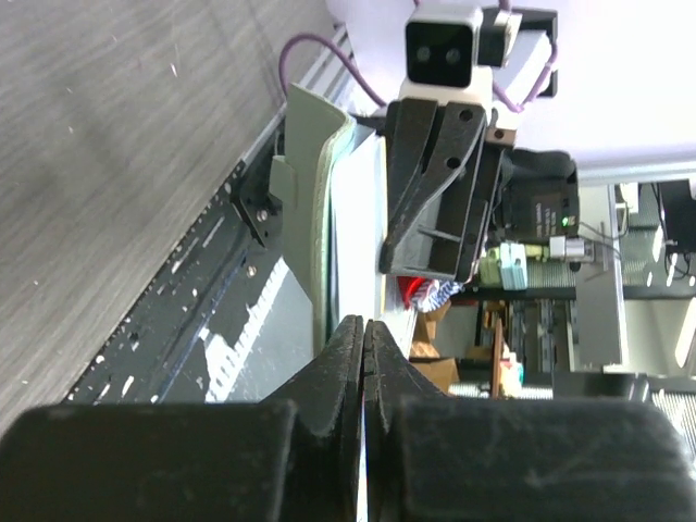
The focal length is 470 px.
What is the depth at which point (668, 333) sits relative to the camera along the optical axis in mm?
4222

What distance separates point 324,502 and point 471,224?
230 millimetres

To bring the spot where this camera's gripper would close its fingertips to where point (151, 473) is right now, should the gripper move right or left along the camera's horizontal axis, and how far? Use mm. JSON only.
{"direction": "left", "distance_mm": 17}

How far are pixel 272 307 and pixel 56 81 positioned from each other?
0.270 meters

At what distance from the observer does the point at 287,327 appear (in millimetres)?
508

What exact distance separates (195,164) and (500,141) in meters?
0.242

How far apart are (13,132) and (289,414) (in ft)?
0.947

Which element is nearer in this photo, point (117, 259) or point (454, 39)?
point (454, 39)

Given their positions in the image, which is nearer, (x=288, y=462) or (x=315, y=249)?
(x=288, y=462)

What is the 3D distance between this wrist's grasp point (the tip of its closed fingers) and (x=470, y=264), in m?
0.137

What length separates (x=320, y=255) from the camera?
13.9cm

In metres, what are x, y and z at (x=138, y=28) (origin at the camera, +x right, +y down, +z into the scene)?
(-0.147, -0.163, 0.336)

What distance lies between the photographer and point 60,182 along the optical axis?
0.278m

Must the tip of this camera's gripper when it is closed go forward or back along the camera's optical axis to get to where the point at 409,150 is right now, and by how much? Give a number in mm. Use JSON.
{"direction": "forward", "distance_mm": 108}

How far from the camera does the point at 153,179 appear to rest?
0.344 m

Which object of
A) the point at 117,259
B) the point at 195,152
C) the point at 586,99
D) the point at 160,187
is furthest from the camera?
the point at 586,99

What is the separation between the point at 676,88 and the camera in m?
0.662

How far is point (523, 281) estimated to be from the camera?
5010 mm

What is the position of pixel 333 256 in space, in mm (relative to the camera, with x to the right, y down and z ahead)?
(-4, -1, 141)

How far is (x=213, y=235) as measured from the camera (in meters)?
0.403

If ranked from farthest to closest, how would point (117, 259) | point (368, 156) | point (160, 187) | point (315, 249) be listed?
point (160, 187) > point (117, 259) > point (368, 156) > point (315, 249)

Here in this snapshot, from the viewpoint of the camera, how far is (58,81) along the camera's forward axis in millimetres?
279

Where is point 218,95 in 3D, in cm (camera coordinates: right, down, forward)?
(-11.3, -14.5, 41.7)

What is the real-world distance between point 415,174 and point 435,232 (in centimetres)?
3.2

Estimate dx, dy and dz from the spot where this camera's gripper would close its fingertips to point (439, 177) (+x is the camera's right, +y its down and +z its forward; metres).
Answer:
(0.043, -0.062, 0.091)

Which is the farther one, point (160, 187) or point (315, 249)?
point (160, 187)

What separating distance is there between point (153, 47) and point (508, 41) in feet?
0.817
